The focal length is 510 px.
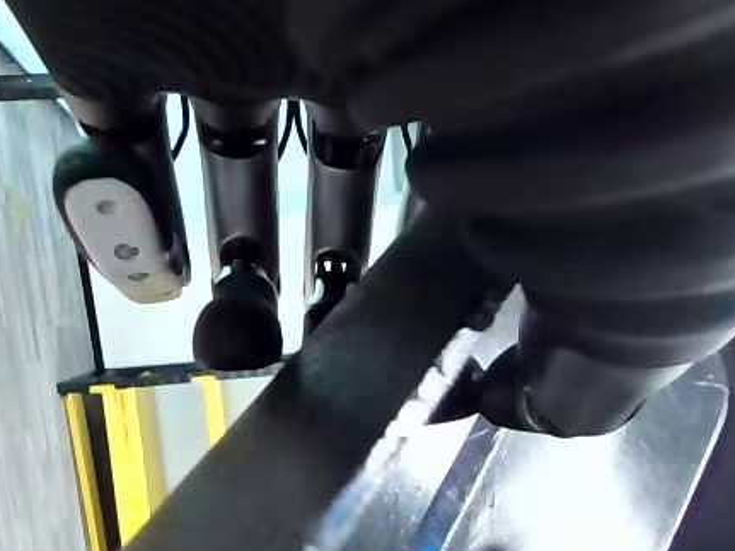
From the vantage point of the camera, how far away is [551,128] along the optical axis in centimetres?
5.9

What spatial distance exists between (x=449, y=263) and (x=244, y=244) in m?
0.053

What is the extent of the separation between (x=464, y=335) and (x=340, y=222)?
5.5 centimetres

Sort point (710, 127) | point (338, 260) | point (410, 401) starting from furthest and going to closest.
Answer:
point (338, 260), point (410, 401), point (710, 127)

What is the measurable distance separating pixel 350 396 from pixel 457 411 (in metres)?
0.026

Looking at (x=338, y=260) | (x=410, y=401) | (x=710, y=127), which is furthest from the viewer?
(x=338, y=260)

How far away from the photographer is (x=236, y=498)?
0.083 metres

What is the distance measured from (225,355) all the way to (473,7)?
0.090 m

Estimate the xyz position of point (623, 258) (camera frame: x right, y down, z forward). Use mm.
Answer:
(30, -2, 62)

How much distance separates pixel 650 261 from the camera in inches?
2.43

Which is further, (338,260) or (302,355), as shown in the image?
(338,260)

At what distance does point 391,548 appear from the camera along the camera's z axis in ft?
0.316

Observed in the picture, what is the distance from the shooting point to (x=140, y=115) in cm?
9.4

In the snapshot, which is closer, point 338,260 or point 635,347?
point 635,347

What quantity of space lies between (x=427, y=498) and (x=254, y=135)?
0.090m

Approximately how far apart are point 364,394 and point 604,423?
0.044m

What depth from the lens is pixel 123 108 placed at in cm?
9.0

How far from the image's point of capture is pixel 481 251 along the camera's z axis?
76 millimetres

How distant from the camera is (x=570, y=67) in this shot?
0.181 ft

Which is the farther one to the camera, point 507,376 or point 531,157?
point 507,376

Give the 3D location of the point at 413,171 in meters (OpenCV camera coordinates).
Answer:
(0.007, -0.015, 0.078)

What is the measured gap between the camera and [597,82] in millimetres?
56

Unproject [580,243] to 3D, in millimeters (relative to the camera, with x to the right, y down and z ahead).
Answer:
(26, -4, 64)
